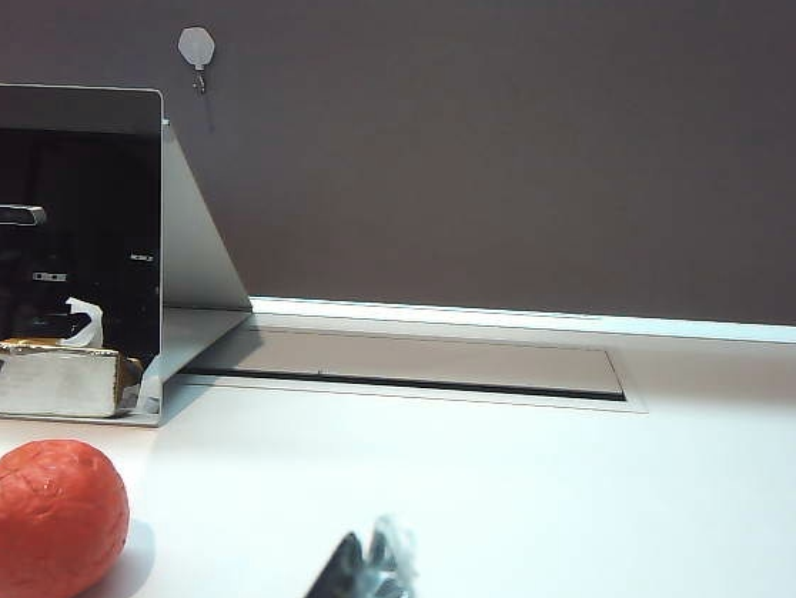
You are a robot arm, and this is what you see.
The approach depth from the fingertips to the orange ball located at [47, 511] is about 12.7 cm.
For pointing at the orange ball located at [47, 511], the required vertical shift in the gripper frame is down.
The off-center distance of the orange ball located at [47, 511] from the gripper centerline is 16.1 cm left.
